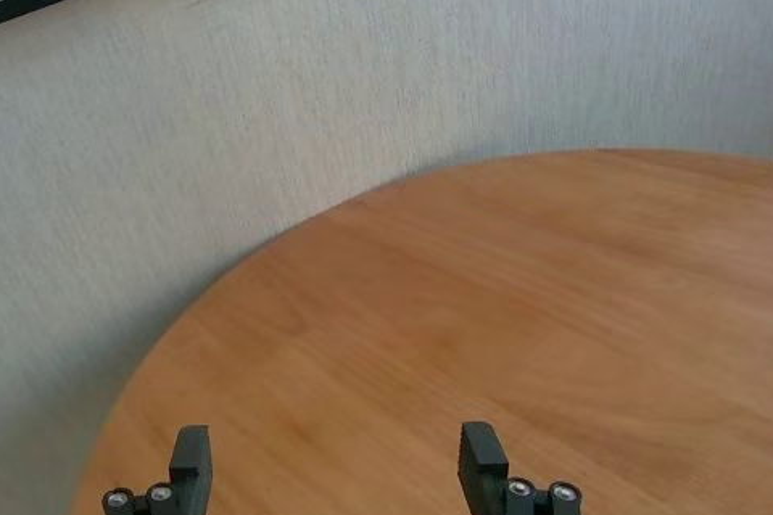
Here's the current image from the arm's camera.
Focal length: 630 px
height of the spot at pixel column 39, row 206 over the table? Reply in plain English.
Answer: Its height is 112mm.
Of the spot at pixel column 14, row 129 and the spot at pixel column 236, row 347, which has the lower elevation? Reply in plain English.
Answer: It's the spot at pixel column 236, row 347.
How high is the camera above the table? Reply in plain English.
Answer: The camera is at 306mm.
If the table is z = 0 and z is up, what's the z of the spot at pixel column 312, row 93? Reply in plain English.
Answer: It's 107mm up.
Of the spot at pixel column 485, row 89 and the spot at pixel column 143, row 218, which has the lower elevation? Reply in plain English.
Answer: It's the spot at pixel column 485, row 89.
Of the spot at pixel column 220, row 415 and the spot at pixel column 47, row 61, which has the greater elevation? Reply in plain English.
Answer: It's the spot at pixel column 47, row 61.
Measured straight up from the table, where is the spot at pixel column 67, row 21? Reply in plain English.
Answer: Its height is 222mm.
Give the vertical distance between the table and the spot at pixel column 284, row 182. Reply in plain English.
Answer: It's 43mm up.
